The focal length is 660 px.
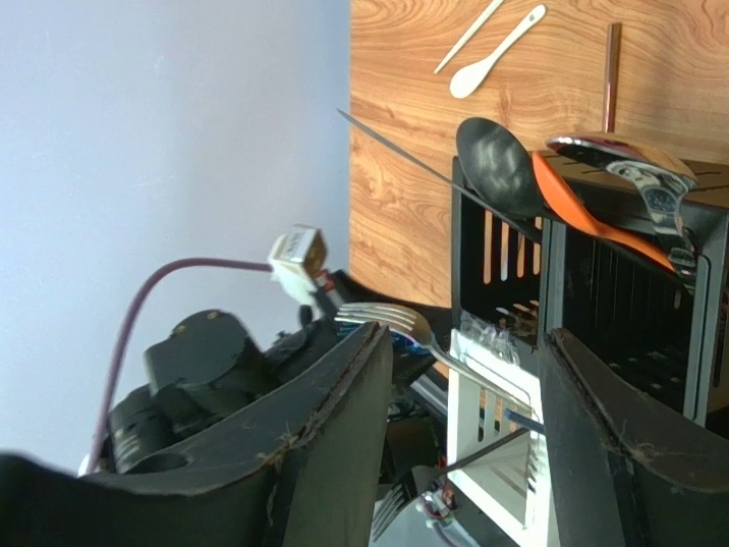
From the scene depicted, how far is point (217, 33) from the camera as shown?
809 millimetres

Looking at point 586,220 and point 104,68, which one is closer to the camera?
point 586,220

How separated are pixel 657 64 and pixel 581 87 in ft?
0.230

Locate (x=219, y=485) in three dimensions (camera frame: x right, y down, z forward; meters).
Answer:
(-0.011, 0.017, 0.056)

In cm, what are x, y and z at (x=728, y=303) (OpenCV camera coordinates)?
(14.7, 1.2, 24.6)

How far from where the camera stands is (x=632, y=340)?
13.05 inches

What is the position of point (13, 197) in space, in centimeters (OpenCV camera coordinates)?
(-38.2, -8.6, 78.7)

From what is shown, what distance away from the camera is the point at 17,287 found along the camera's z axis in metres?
0.818

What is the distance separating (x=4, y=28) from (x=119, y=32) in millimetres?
108

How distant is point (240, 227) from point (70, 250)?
196 millimetres

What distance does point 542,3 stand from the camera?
47.6 centimetres

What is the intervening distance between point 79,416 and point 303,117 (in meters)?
0.473

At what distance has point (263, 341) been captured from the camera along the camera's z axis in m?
0.954

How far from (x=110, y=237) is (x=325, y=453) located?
31.83 inches

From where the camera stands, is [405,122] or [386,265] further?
[386,265]

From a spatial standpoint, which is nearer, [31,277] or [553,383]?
[553,383]

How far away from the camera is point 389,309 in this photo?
19.94 inches

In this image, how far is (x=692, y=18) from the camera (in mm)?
359

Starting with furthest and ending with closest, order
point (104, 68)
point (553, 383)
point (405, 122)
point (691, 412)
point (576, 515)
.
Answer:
point (104, 68)
point (405, 122)
point (691, 412)
point (553, 383)
point (576, 515)

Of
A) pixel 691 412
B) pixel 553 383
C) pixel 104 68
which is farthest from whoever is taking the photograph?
pixel 104 68

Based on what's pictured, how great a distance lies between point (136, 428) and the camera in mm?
477

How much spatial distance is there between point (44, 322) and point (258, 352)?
0.475 metres

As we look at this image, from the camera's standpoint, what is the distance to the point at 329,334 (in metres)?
0.503
